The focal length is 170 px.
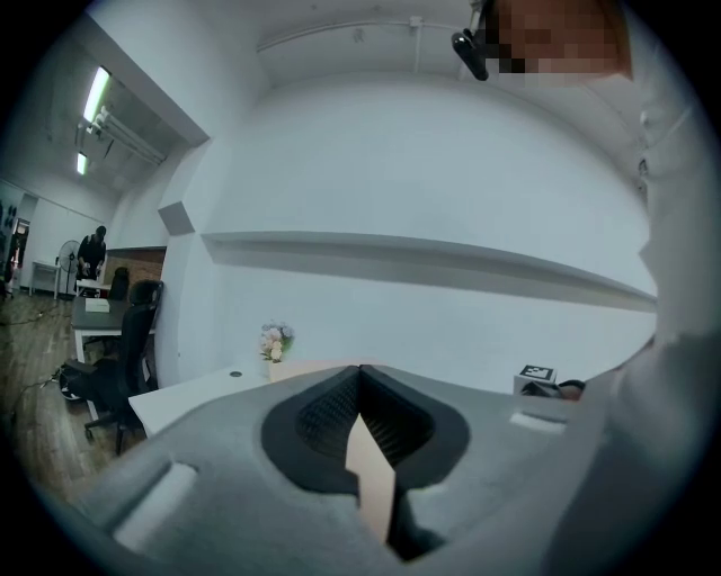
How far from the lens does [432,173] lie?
2.076ft

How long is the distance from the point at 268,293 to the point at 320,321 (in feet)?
1.100

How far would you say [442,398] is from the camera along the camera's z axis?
6.4cm

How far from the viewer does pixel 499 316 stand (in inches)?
27.01

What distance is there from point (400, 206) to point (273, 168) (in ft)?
2.425

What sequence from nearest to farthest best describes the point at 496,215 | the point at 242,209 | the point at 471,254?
the point at 496,215
the point at 471,254
the point at 242,209

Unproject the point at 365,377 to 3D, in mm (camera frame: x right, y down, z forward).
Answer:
(4, 57, 99)

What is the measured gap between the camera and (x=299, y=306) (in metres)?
0.821

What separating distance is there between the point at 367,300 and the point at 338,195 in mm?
493

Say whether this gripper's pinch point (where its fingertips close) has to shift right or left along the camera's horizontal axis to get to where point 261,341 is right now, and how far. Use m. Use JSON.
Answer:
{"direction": "left", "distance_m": 0.425}

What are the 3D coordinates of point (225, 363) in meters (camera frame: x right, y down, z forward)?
(-0.833, 0.484, 0.843)

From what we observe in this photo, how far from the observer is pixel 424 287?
2.473ft

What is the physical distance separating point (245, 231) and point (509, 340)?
1.431 m

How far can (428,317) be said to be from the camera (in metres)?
0.734

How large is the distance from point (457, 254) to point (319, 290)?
0.684 metres

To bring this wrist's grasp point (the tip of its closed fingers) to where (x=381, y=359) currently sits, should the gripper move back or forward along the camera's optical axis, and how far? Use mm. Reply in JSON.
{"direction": "forward", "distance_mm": 626}

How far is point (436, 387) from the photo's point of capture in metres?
0.076

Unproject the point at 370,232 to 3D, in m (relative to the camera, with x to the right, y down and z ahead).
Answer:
(0.040, -0.212, 0.644)

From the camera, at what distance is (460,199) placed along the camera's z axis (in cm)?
60.5

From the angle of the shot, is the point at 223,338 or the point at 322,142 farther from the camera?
the point at 223,338

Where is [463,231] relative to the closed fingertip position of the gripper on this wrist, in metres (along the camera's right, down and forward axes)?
(0.401, -0.272, 0.483)

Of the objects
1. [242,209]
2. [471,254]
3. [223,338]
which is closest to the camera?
[471,254]

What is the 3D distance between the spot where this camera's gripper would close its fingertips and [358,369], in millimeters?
12

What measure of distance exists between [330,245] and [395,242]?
33.3cm

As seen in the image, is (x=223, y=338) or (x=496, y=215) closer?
(x=496, y=215)

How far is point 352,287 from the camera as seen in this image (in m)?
0.797

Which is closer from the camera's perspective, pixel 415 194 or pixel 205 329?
pixel 415 194
